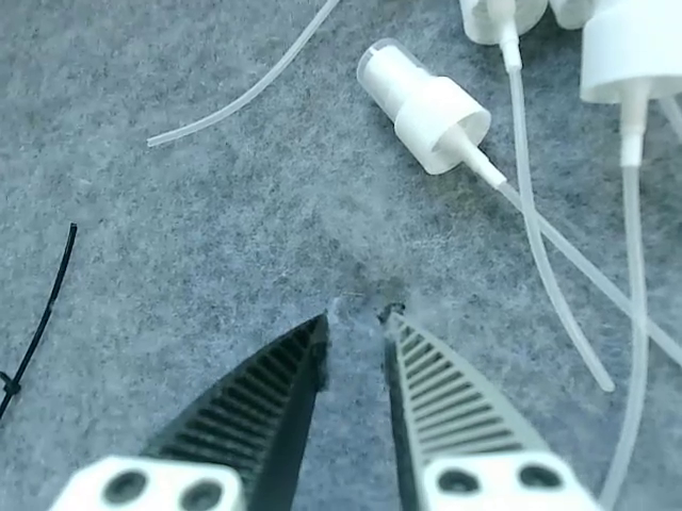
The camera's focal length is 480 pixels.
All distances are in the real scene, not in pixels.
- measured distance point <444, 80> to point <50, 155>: 171 millimetres.
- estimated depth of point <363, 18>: 157 millimetres.
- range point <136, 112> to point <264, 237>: 80 millimetres.
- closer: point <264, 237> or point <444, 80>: Point <444, 80>.
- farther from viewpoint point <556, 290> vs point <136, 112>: Point <136, 112>.
